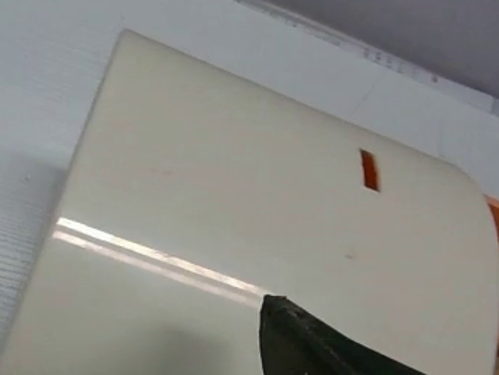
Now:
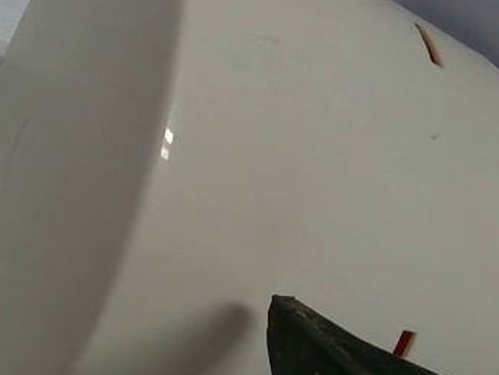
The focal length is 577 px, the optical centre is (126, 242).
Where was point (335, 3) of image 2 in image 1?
[238, 120]
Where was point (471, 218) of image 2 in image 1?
[385, 315]
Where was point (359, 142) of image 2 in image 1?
[240, 240]
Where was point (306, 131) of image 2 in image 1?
[178, 230]
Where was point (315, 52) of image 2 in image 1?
[198, 163]
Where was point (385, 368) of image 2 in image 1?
on the gripper
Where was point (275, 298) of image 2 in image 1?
on the gripper
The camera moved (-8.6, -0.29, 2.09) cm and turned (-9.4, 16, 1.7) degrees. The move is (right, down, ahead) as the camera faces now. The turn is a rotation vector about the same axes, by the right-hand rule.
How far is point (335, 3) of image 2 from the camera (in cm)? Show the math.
In image 1: (238, 120)
Lens distortion: small
With the camera's turn undone = (238, 120) rotated by (9.4, -16, -1.7) degrees = (71, 18)
Parallax in x = 71 - 335 = -264 px
Pixels from centre = 71 - 126 = -55 px
Depth = (focal length · move right - pixels from centre · move ahead) / parallax = (577 · (-8.6) - (-55) · 2.09) / (-264) = (-4962.2 - (-114.95)) / (-264) = -4847.25 / (-264) = 18.4 cm
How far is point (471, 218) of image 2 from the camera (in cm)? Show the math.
In image 1: (385, 315)
Lens distortion: small
With the camera's turn undone = (385, 315) rotated by (9.4, -16, -1.7) degrees = (208, 213)
Parallax in x = 208 - 471 = -263 px
Pixels from centre = 208 - 126 = 82 px
Depth = (focal length · move right - pixels from centre · move ahead) / parallax = (577 · (-8.6) - 82 · 2.09) / (-263) = (-4962.2 - 171.38) / (-263) = -5133.58 / (-263) = 19.5 cm
